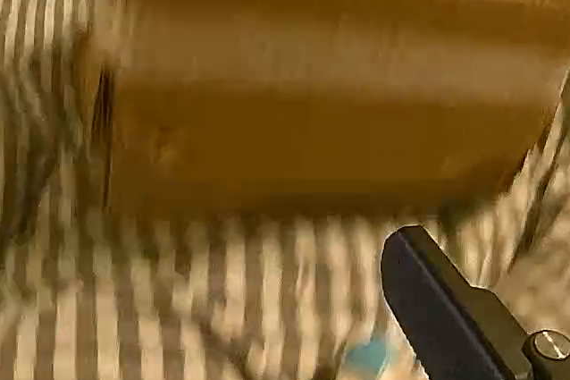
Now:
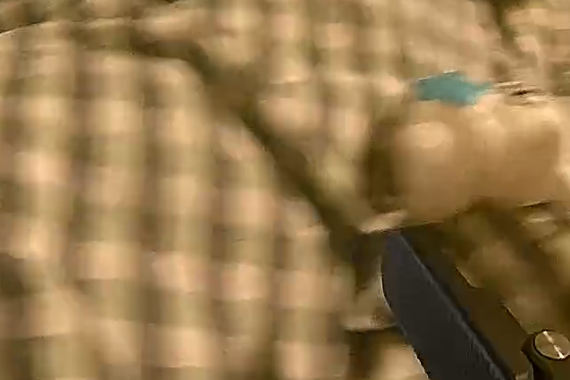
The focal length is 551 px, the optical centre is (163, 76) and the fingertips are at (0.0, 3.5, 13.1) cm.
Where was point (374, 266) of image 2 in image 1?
out of view
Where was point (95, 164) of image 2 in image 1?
out of view
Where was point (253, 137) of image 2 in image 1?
[240, 374]
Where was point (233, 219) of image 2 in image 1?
out of view
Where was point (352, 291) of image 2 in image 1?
out of view
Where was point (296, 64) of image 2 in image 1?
[271, 319]
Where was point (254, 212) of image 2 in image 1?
out of view
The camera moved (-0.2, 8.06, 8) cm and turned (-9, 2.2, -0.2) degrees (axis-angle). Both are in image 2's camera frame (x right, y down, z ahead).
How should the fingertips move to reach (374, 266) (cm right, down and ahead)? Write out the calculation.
Match in image 1: out of view, so can't triangulate
Estimated depth ≈ 14.6 cm
Right of the camera ≈ 6.2 cm
Down from the camera ≈ 5.6 cm
From the fingertips = (right, down, depth) - fingertips = (6.2, 5.6, 14.6) - (0.0, 3.5, 13.1) = (6.2, 2.1, 1.5) cm
Between the fingers? no
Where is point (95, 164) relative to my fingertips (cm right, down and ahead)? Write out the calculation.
Match in image 1: out of view, so can't triangulate
Estimated depth ≈ 13.9 cm
Right of the camera = (x - centre x) · depth / focal length = (95 - 163) · 13.9 / 551 = -1.7 cm
Down from the camera = (y - centre y) · depth / focal length = (164 - 76) · 13.9 / 551 = 2.2 cm
From the fingertips = (right, down, depth) - fingertips = (-1.7, 2.2, 13.9) - (0.0, 3.5, 13.1) = (-1.7, -1.3, 0.8) cm
Between the fingers? maybe
